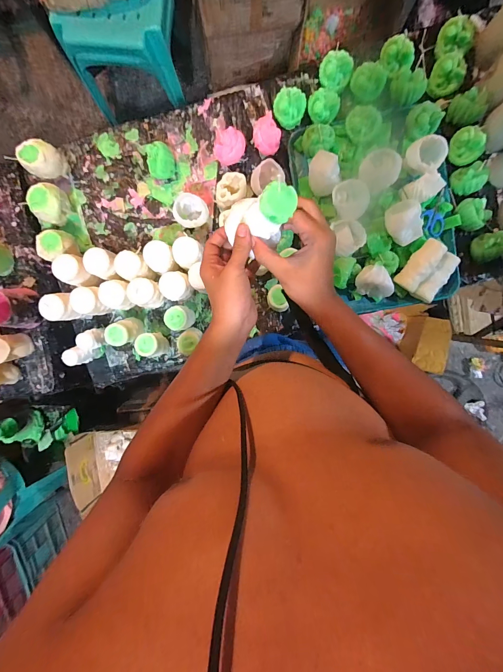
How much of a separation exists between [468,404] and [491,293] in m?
0.66

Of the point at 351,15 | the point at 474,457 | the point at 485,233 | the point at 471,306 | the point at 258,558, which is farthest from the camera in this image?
the point at 351,15

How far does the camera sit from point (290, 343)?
1.911ft

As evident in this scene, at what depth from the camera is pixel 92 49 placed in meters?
0.98

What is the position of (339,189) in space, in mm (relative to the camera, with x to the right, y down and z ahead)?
(189, -313, 649)

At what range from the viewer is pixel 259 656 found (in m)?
0.16

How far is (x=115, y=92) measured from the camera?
1344 millimetres

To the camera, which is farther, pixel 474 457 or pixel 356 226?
pixel 356 226

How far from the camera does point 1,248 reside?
2.393 feet

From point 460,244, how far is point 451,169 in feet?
0.55

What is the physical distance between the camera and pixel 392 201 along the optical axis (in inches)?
26.06

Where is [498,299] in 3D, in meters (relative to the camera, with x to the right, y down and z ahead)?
(0.822, -0.122, 1.007)

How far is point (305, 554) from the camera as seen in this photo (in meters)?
0.20

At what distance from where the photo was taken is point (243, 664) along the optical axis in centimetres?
15.7

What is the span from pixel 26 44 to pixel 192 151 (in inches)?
51.07

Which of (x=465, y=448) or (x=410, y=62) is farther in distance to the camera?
(x=410, y=62)

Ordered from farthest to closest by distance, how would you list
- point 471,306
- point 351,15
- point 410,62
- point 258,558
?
1. point 351,15
2. point 471,306
3. point 410,62
4. point 258,558

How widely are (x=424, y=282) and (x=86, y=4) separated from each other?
4.194 feet

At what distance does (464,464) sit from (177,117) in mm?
853

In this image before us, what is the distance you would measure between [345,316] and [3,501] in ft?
4.27

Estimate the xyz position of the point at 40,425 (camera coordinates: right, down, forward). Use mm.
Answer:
(-776, 328, 1115)

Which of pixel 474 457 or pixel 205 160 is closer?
pixel 474 457

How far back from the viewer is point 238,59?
3.866ft
